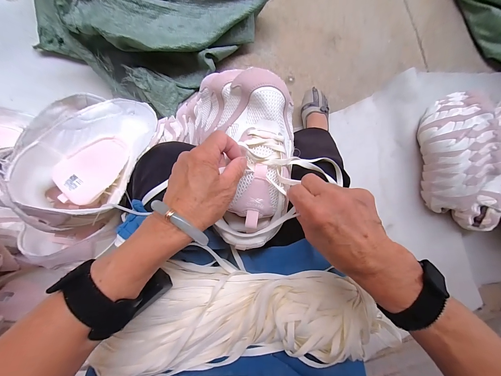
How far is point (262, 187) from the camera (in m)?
0.275
